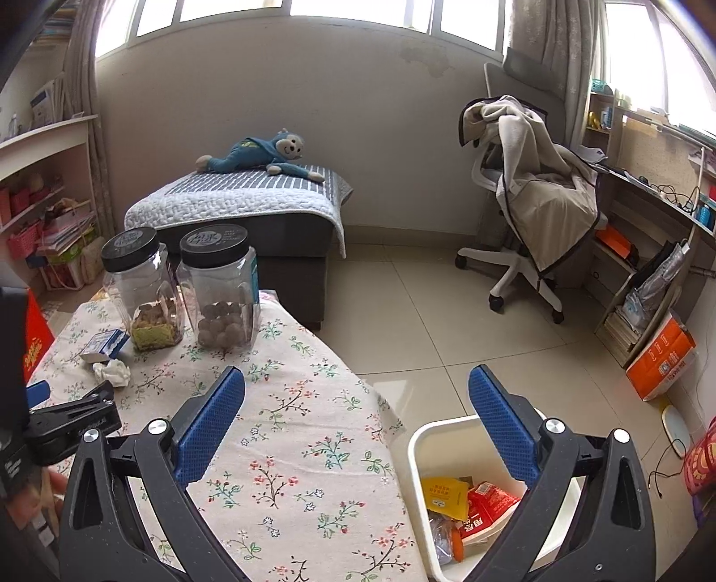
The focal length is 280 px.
What's the camera's distance to the white rectangular plastic bin near x=436, y=437? Answer: About 0.304 m
The spot at x=170, y=437 or the spot at x=326, y=62, which one's closer? Answer: The spot at x=170, y=437
Need to know the nearer one: the spot at x=228, y=139 or the spot at x=289, y=392. Answer: The spot at x=289, y=392
ok so the spot at x=195, y=376 and the spot at x=379, y=348, which one is further away from the camera in this shot Answer: The spot at x=379, y=348
What is the depth value of the spot at x=578, y=277? Answer: About 1.199 m
